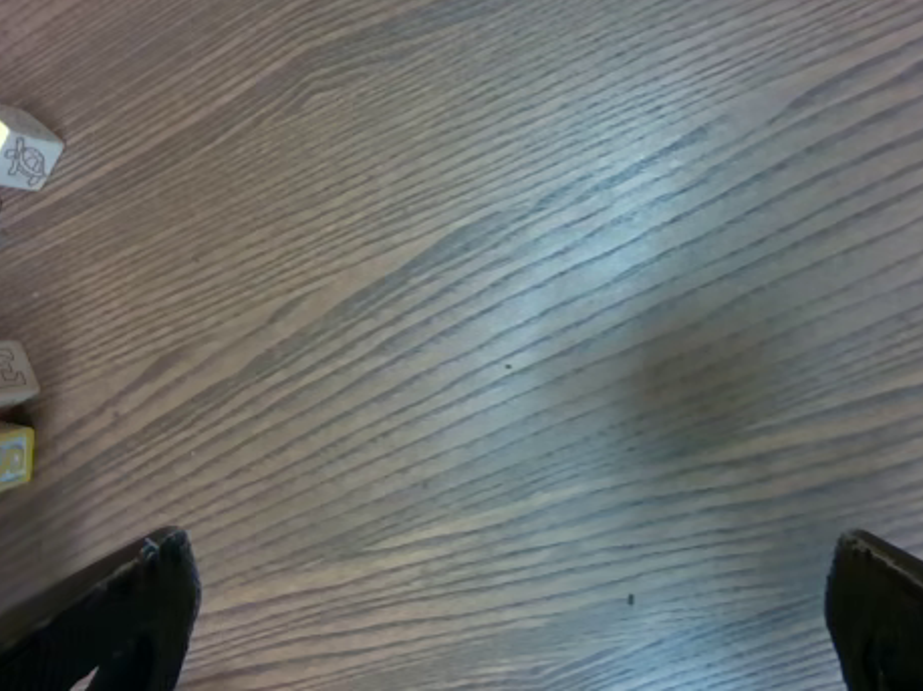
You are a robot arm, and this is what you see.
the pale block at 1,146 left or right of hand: left
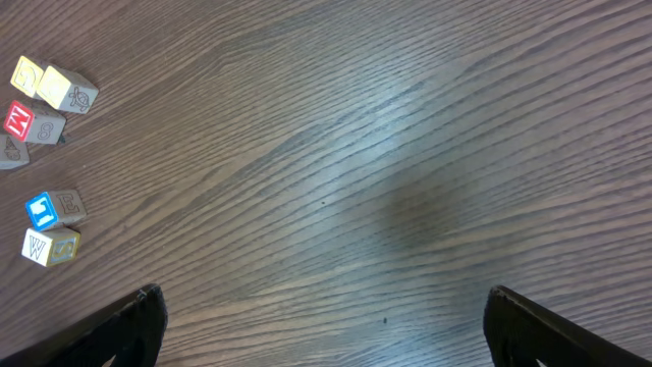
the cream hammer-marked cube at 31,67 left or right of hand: left
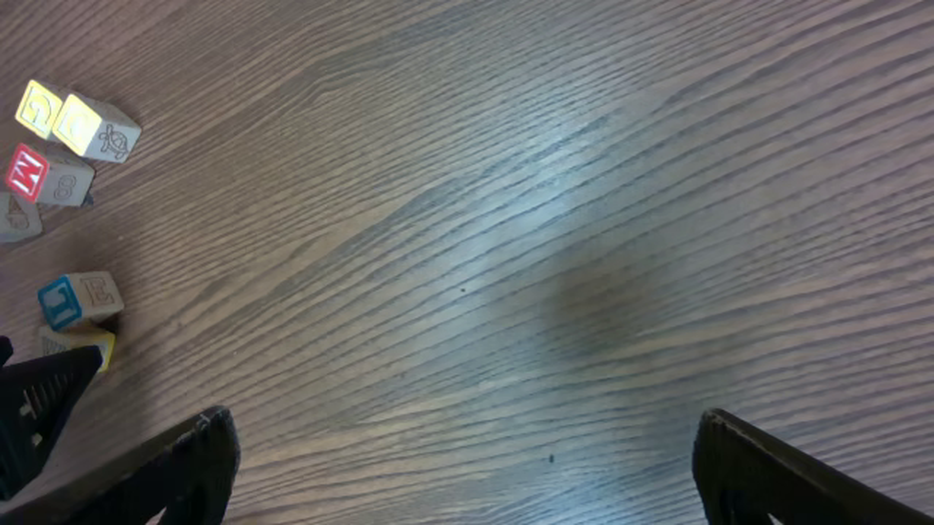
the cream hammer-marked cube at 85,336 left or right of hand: left
